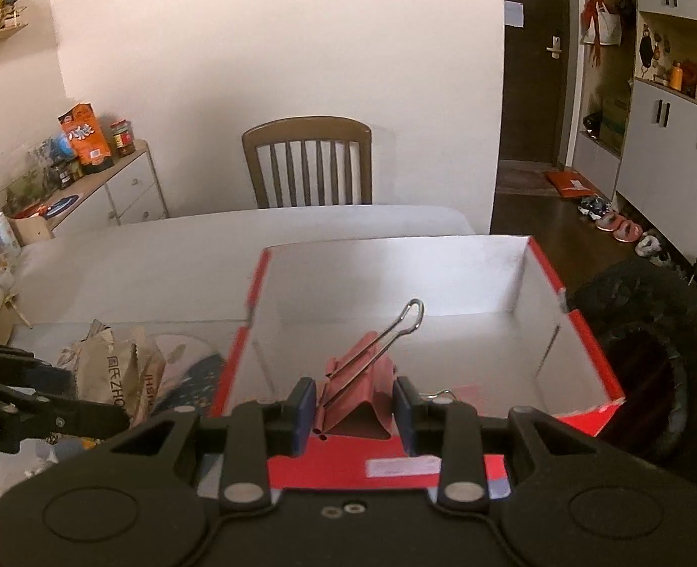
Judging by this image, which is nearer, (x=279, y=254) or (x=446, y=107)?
(x=279, y=254)

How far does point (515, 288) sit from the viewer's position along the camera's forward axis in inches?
15.25

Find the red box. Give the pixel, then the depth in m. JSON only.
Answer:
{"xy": [585, 337], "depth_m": 0.242}

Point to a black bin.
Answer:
(665, 357)

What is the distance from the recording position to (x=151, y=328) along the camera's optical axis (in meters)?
0.443

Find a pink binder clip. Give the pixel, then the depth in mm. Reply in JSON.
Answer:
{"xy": [359, 387], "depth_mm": 131}

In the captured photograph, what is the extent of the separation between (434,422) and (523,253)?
31.4 cm

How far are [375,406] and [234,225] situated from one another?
0.570 meters

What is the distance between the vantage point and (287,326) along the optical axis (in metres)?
0.421

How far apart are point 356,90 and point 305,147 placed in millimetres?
259

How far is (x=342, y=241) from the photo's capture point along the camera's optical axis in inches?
14.30

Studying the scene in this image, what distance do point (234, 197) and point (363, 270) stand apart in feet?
3.607

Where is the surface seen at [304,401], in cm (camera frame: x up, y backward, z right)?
(-3.6, -11.1, -1.4)

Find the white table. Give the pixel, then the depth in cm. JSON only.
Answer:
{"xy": [173, 256], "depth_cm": 57.8}

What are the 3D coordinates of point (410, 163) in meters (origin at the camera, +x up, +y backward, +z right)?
(0.418, -1.241, 0.213)

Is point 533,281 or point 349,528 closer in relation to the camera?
point 349,528

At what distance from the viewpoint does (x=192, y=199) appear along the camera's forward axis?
52.89 inches

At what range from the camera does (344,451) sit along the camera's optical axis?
21.2 cm

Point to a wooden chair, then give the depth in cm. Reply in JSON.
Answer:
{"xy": [309, 166], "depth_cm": 124.9}

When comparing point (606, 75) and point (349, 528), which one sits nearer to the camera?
point (349, 528)

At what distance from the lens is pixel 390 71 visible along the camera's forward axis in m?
1.049

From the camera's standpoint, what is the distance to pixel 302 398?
112 millimetres
